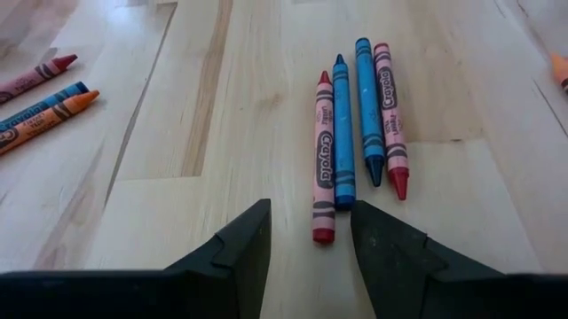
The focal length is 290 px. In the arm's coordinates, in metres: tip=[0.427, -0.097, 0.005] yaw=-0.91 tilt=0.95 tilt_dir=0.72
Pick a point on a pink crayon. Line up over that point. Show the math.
Pink crayon: pixel (324, 196)
Going straight down, the gripper lands at: (313, 215)
Error right in the image ≈ 0.004 m
Error up in the image ≈ 0.007 m
Image right, in the arm's axes = (cos(yaw), sin(yaw)) = (cos(-0.91), sin(-0.91)) = (0.614, -0.790)
Image up, in the arm's axes = (-sin(yaw), cos(yaw)) = (0.790, 0.614)
Move = error right × image right + error up × image up = 0.004 × (0.614, -0.790) + 0.007 × (0.790, 0.614) = (0.008, 0.001) m
New position = tip + move = (0.427, -0.097) + (0.008, 0.001) = (0.435, -0.096) m
Length of the move = √(0.008² + 0.001²) = 0.008 m
Lined up to begin with (within 0.02 m)? 0.008 < 0.02, so yes
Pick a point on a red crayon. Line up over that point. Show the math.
Red crayon: pixel (46, 71)
Going straight down, the gripper lands at: (313, 215)
Error right in the image ≈ -0.163 m
Error up in the image ≈ 0.103 m
Image right, in the arm's axes = (cos(yaw), sin(yaw)) = (cos(-0.91), sin(-0.91)) = (0.614, -0.790)
Image up, in the arm's axes = (-sin(yaw), cos(yaw)) = (0.790, 0.614)
Move = error right × image right + error up × image up = -0.163 × (0.614, -0.790) + 0.103 × (0.790, 0.614) = (-0.019, 0.192) m
New position = tip + move = (0.427, -0.097) + (-0.019, 0.192) = (0.408, 0.095) m
Length of the move = √((-0.019)² + 0.192²) = 0.193 m
Lined up to begin with (within 0.02 m)? 0.193 ≥ 0.02, so no
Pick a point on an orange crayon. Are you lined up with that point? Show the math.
Orange crayon: pixel (40, 123)
Going straight down, the gripper lands at: (313, 215)
Error right in the image ≈ -0.146 m
Error up in the image ≈ 0.059 m
Image right, in the arm's axes = (cos(yaw), sin(yaw)) = (cos(-0.91), sin(-0.91)) = (0.614, -0.790)
Image up, in the arm's axes = (-sin(yaw), cos(yaw)) = (0.790, 0.614)
Move = error right × image right + error up × image up = -0.146 × (0.614, -0.790) + 0.059 × (0.790, 0.614) = (-0.043, 0.152) m
New position = tip + move = (0.427, -0.097) + (-0.043, 0.152) = (0.384, 0.055) m
Length of the move = √((-0.043)² + 0.152²) = 0.158 m
Lined up (within 0.02 m)? 0.158 ≥ 0.02, so no
